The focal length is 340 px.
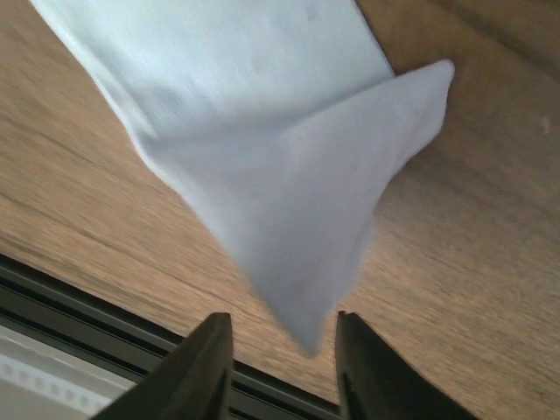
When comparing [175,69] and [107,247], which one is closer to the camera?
[175,69]

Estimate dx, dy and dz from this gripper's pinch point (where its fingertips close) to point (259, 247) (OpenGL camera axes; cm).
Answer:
(-0.9, 2.1, -3.2)

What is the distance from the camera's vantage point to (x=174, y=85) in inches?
4.11

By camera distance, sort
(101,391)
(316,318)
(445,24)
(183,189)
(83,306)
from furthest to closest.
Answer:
(101,391) > (83,306) > (316,318) > (183,189) > (445,24)

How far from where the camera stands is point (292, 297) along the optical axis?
0.448ft

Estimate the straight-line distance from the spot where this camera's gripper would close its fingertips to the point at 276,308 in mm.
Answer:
49

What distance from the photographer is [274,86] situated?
3.94 inches

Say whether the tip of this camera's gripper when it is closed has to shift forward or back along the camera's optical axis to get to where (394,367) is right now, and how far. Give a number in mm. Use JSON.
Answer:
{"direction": "back", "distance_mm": 31}

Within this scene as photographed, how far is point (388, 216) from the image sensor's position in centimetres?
11.8

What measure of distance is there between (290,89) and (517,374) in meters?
0.156

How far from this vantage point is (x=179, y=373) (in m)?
0.062

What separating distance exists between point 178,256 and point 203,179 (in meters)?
0.046

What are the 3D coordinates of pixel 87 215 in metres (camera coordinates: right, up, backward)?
(-0.081, -0.002, -0.144)

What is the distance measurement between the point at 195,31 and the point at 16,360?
0.816ft

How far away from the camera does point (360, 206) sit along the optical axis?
114 millimetres

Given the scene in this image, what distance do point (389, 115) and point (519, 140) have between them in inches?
1.50

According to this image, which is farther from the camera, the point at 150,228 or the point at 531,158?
the point at 150,228

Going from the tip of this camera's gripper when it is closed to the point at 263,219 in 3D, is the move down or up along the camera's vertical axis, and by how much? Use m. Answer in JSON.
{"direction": "up", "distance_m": 0.031}

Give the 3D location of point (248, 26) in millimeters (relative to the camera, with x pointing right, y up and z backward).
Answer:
(-8, 50, -93)

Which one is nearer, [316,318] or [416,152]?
[416,152]

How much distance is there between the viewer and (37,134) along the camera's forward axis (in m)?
0.126

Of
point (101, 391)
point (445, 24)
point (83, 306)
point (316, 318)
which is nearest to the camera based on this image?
point (445, 24)

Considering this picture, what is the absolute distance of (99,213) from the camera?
14.2 centimetres

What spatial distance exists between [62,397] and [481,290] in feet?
0.918

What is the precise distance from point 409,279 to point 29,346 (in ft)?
0.748

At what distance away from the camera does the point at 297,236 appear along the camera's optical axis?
0.121 meters

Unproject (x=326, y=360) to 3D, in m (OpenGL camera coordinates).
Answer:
(0.024, -0.075, -0.169)
